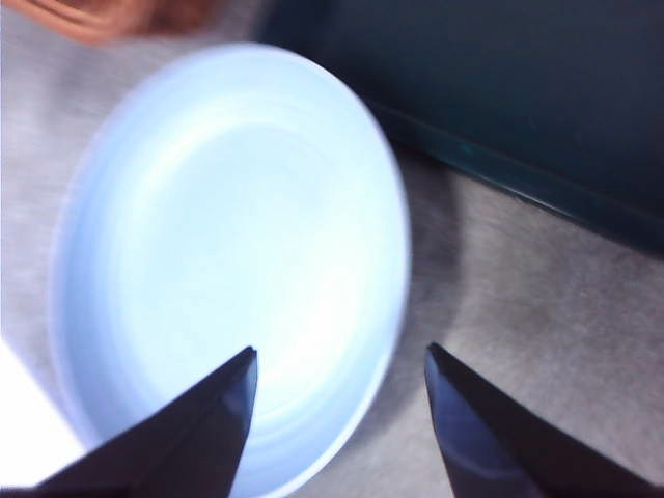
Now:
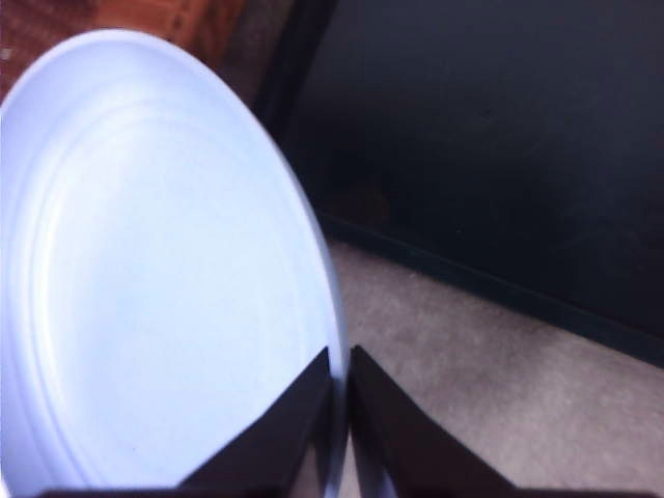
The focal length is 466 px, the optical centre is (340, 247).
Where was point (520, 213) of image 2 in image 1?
[622, 101]
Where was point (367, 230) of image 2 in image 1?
[411, 120]
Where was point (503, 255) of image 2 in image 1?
[590, 158]
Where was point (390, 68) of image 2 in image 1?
out of view
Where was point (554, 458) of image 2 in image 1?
[622, 423]
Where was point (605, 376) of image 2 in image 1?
out of view
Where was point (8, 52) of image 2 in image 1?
out of view
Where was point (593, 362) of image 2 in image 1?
out of view
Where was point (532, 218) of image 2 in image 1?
[639, 109]
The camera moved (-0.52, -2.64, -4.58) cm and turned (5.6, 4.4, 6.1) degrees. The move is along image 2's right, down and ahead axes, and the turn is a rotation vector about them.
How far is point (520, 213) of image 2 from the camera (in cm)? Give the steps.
Match in image 1: (622, 101)
Lens distortion: small
Without the rotation = (622, 101) rotated by (-5.6, -4.4, -6.1) degrees = (555, 129)
Shift in y = 129 - 213 = -84 px
Pixels from centre = 129 - 247 = -118 px
Depth = (focal length * move down - pixels from centre * move ahead) / shift = (466 * (-2.64) - (-118) * (-4.58)) / (-84) = (-1230.24 - 540.44) / (-84) = -1770.68 / (-84) = 21.1 cm
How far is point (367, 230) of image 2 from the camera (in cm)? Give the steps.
Match in image 1: (411, 120)
Lens distortion: small
Without the rotation = (411, 120) rotated by (-5.6, -4.4, -6.1) degrees = (363, 164)
Shift in y = 164 - 230 = -66 px
Pixels from centre = 164 - 247 = -83 px
Depth = (focal length * move down - pixels from centre * move ahead) / shift = (466 * (-2.64) - (-83) * (-4.58)) / (-66) = (-1230.24 - 380.14) / (-66) = -1610.38 / (-66) = 24.4 cm
